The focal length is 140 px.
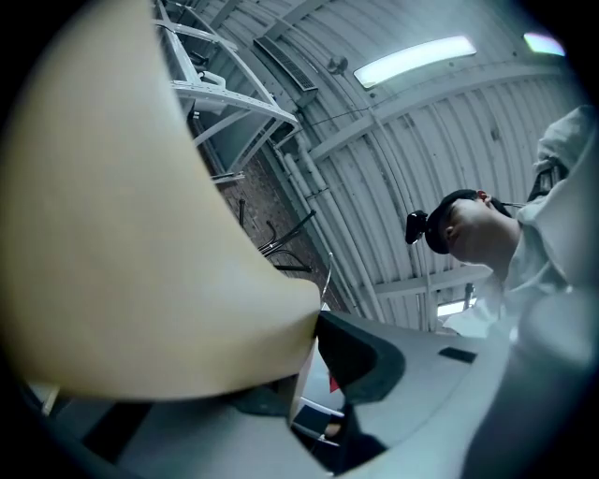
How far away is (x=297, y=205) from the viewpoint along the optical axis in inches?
62.79

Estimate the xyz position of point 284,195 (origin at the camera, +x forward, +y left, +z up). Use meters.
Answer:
(1.523, 0.173, 0.504)

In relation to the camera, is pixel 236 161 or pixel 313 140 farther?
pixel 313 140

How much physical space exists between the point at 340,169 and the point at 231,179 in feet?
3.839

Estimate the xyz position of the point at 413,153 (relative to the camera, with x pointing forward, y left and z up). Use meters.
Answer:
(1.044, -1.116, 0.867)

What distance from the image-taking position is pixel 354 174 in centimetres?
144.2

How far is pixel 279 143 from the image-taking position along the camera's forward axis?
1.285m

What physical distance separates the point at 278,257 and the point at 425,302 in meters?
2.143

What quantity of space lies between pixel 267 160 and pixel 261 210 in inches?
27.42

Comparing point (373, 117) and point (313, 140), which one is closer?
point (373, 117)

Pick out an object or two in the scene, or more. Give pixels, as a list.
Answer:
- wooden hanger [141, 233]

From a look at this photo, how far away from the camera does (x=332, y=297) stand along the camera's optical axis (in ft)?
5.464

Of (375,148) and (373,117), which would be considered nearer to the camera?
(373,117)

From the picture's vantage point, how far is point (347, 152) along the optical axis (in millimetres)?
1372

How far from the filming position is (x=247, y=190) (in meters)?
1.151

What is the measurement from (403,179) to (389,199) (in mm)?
337

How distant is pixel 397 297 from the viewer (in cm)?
173.4

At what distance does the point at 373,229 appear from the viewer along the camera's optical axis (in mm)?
1581
